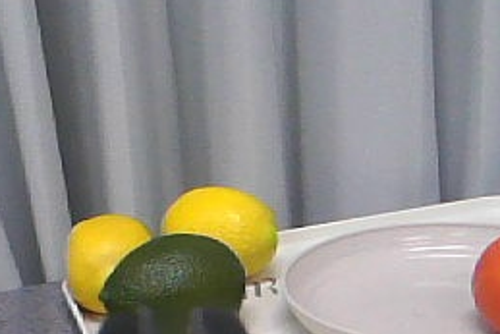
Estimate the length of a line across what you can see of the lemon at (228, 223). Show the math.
Actual span ≈ 7.6 cm
Edge pixels: (178, 197), (275, 248)
Span in the image = √((275 - 178)² + (248 - 197)²) = 110 px
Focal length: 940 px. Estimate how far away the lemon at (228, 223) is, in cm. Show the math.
Depth = focal length × actual span / span in the image = 940 × 7.6 / 110 = 64.9 cm
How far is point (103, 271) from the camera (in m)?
0.594
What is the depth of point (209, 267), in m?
0.549
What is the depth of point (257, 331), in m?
0.582
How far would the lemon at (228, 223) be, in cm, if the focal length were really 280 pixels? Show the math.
Depth = focal length × actual span / span in the image = 280 × 7.6 / 110 = 19.3 cm
